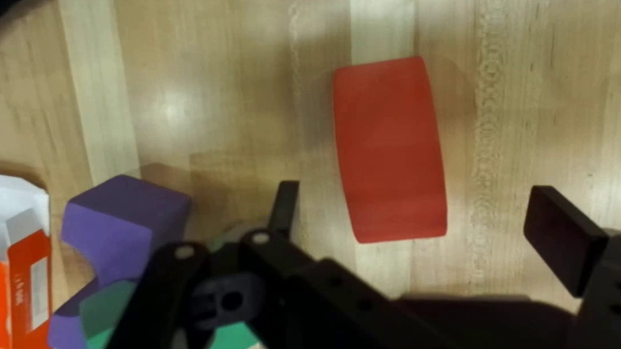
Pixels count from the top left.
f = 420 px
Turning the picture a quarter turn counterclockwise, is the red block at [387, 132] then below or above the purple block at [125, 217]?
Above.
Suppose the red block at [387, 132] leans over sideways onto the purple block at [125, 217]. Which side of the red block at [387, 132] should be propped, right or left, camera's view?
Left.
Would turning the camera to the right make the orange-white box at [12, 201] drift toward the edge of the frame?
Yes.
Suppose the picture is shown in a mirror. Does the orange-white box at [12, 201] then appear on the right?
Yes.
